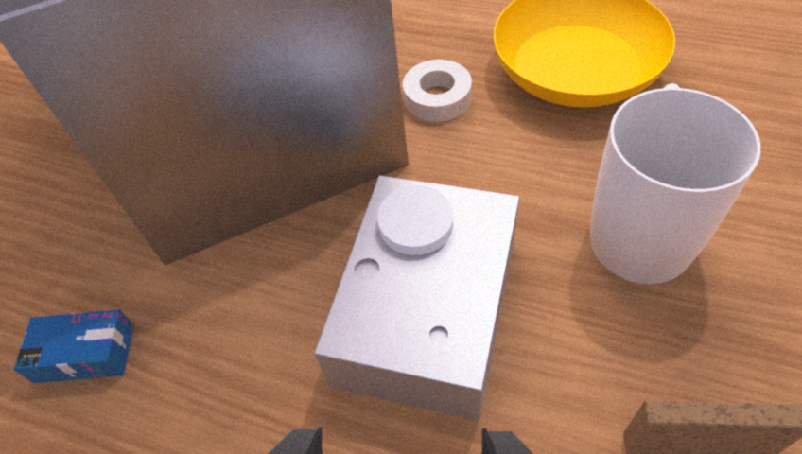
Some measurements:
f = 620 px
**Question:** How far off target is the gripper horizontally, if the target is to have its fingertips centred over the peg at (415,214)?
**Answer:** Around 20.6 centimeters

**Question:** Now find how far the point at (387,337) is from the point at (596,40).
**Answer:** Around 37.8 centimeters

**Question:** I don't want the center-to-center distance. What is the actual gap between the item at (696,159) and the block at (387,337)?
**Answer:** Around 5.2 centimeters

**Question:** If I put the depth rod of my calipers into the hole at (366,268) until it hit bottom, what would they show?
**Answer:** Around 0.4 centimeters

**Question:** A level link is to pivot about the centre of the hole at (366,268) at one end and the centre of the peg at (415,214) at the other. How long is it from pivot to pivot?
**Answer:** Around 4.8 centimeters

